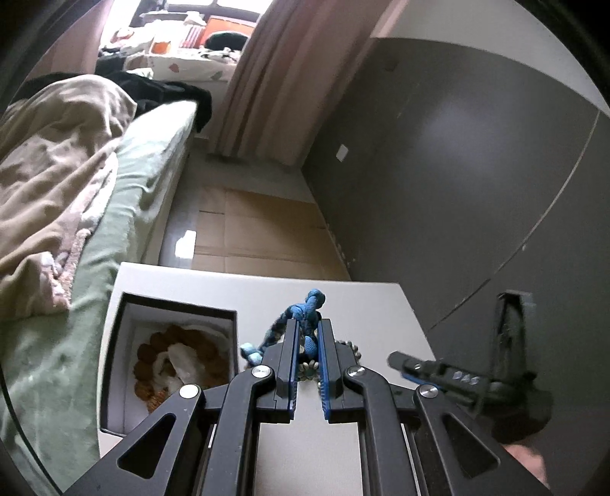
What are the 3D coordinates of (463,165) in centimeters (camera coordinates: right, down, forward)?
(50.2, -32.2, 58.0)

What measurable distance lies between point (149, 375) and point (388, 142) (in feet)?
3.576

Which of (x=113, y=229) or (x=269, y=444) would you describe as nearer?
(x=269, y=444)

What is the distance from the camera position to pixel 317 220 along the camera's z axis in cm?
128.7

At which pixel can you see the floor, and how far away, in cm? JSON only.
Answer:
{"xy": [259, 228], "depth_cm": 105.1}

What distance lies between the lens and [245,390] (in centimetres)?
6.7

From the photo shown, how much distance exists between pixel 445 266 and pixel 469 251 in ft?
0.321

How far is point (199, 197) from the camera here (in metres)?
1.033

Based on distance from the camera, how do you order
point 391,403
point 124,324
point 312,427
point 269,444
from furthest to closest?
point 312,427 > point 269,444 > point 124,324 > point 391,403

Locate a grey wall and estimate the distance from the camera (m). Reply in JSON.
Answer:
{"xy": [457, 171], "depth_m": 0.603}

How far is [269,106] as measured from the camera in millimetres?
1159

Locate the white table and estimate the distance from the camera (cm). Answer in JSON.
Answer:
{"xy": [343, 301], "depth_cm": 32.6}

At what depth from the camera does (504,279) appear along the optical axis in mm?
462

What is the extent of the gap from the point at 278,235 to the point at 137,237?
2.504 ft

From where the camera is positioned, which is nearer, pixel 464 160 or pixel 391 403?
pixel 391 403

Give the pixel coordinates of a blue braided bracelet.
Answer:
(310, 305)

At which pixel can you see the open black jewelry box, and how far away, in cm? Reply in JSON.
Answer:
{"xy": [126, 324], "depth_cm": 14.9}

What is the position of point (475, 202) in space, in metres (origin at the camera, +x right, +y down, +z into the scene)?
(0.505, -0.187, 0.553)

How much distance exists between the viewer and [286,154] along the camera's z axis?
145.9 centimetres

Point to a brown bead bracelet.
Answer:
[151, 352]

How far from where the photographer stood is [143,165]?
1.203ft

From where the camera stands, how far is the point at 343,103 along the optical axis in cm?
119.7

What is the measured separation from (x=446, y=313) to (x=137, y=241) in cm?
81.0
